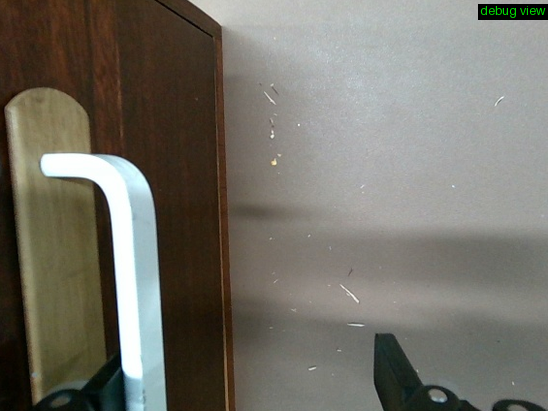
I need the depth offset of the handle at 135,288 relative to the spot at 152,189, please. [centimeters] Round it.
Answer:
-7 cm
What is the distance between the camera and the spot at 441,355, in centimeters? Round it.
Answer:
24 cm
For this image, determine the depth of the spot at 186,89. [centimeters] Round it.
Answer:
22 cm
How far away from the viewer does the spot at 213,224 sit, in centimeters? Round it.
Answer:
25 cm
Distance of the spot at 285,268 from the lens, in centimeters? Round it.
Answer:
27 cm
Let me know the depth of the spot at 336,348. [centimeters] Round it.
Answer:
26 cm
